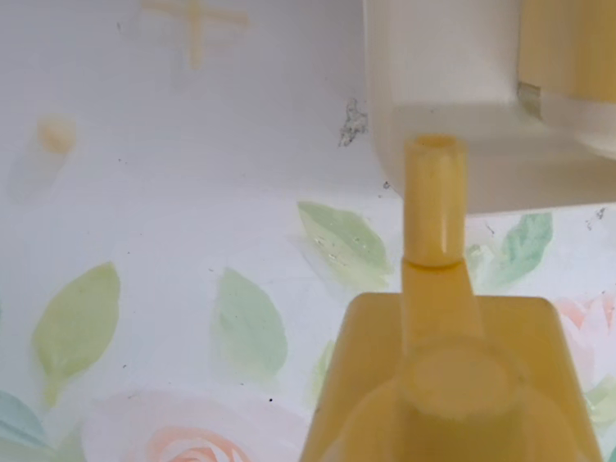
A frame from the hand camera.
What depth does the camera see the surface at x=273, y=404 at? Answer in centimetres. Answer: 24.2 centimetres
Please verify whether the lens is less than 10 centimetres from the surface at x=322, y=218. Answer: No
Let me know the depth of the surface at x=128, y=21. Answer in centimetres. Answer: 20.8 centimetres
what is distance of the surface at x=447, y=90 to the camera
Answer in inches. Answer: 7.7 inches
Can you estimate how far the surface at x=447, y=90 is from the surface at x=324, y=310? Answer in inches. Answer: 3.7 inches
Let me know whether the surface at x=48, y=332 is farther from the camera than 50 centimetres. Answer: No
